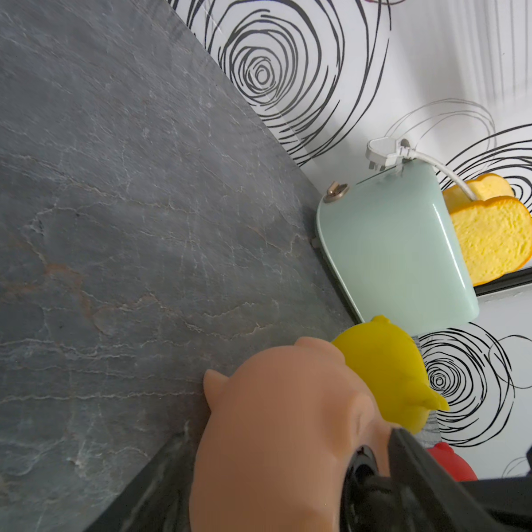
> Which direction, left or right, do you sweep the toaster near (386, 249) to get it closer to the gripper, as the camera sees it?
1) right 2) left
2
> If the screen darkens row by row starting at the top, which of the red piggy bank near (451, 459) or the toaster near (386, 249) goes dark first?
1) the red piggy bank 2) the toaster
2
> The red piggy bank near (451, 459) lands on which side, right or left, if the image is flipped top-to-bottom?
1) right 2) left
1
> If this photo were rotated 180 degrees, would the toaster near (386, 249) end up right of centre?
1) yes 2) no
2
> Tearing strips off a print of this image starting at its bottom, which of the yellow piggy bank near (382, 363) or the toaster near (386, 249) is torn away first?
1) the toaster 2) the yellow piggy bank
2
